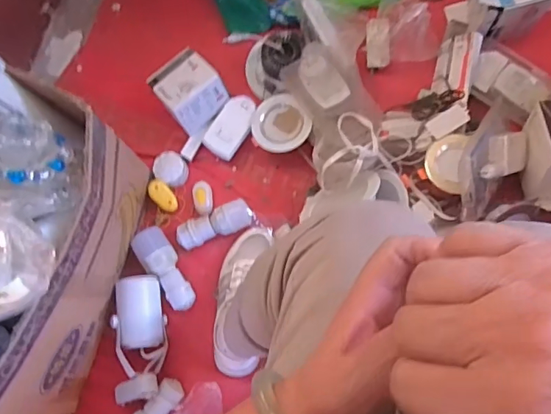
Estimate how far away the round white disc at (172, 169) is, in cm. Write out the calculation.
Endpoints: (172, 151), (172, 188)
Real size ≈ 6.4 cm
Apparent size = 188 - 151 = 37 px
Focal length ≈ 480 px
Depth = focal length * real size / apparent size = 480 * 6.4 / 37 = 83.0 cm
